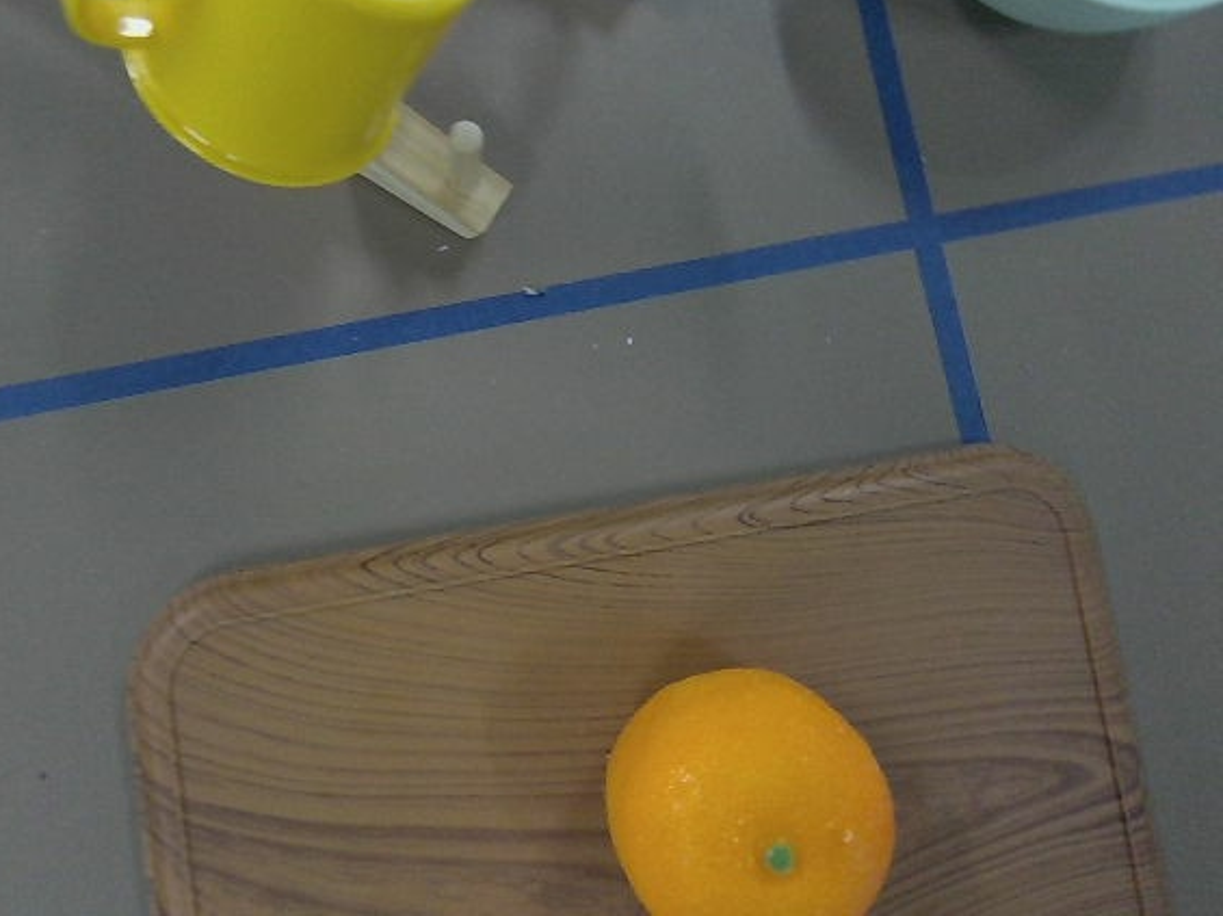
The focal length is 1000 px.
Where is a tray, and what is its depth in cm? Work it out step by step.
Pixel: (373, 730)
Edge pixels: (133, 681), (1122, 681)
Size in the image = 1122 − 133 = 989 px
Physical size ≈ 30.5 cm
Distance = focal length × physical size / size in the image = 1000 × 30.5 / 989 = 30.8 cm
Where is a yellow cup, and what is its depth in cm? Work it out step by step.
Pixel: (286, 18)
Edge pixels: (76, 31), (444, 31)
Size in the image = 444 − 76 = 368 px
Physical size ≈ 8.6 cm
Distance = focal length × physical size / size in the image = 1000 × 8.6 / 368 = 23.4 cm
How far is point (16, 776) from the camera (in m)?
0.292
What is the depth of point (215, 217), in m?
0.317
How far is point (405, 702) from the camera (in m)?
0.294
